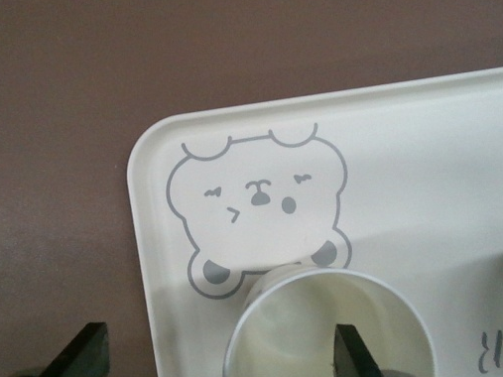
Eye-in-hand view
EE-frame delta to the tray @ (422, 185) (millimetres; use signs: + is right and up and forward)	(113, 65, 64)
